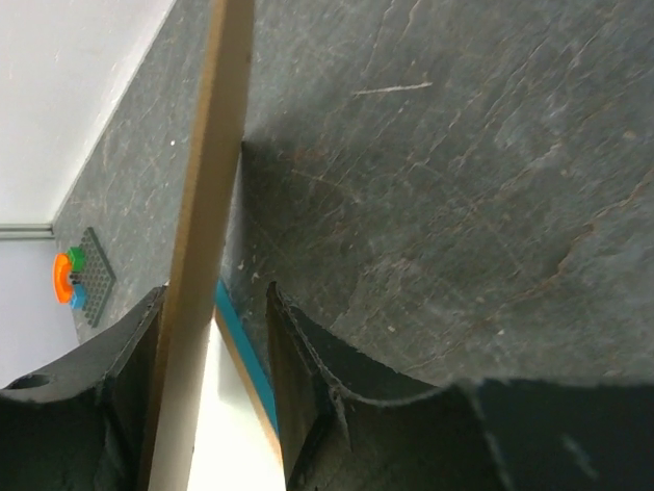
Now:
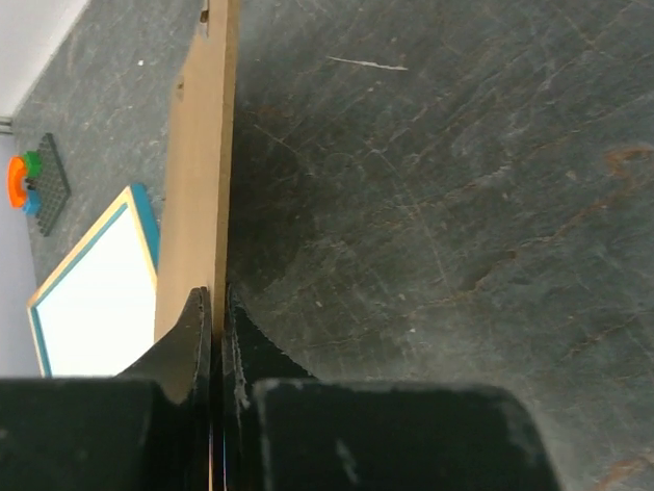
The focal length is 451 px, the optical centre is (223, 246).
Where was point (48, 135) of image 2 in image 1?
[89, 229]
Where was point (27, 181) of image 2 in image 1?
[72, 277]
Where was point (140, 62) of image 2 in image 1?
[172, 142]
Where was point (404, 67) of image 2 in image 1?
[429, 82]
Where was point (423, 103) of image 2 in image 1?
[456, 109]
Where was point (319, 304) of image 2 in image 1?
[391, 328]
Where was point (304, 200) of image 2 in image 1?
[354, 228]
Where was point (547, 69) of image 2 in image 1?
[572, 48]
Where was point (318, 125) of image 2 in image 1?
[355, 154]
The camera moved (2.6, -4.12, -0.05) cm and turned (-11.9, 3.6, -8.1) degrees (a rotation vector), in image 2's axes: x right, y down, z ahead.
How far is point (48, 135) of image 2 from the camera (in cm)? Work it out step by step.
In image 1: (89, 229)
Lens distortion: small
Corrected for the turn = (89, 229) rotated by (11.9, -3.6, 8.1) degrees = (63, 110)
Parallax in y = 110 - 135 = -25 px
Pixels from centre = 110 - 246 = -136 px
Depth = (focal length × move down - pixels from centre × move ahead) / parallax = (451 × (-4.12) - (-136) × (-0.05)) / (-25) = (-1858.12 - 6.8) / (-25) = -1864.92 / (-25) = 74.6 cm
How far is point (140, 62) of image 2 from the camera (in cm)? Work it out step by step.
In image 1: (172, 142)
Lens distortion: small
Corrected for the turn = (172, 142) rotated by (11.9, -3.6, 8.1) degrees = (162, 27)
Parallax in y = 27 - 62 = -35 px
Pixels from centre = 27 - 246 = -219 px
Depth = (focal length × move down - pixels from centre × move ahead) / parallax = (451 × (-4.12) - (-219) × (-0.05)) / (-35) = (-1858.12 - 10.95) / (-35) = -1869.07 / (-35) = 53.4 cm
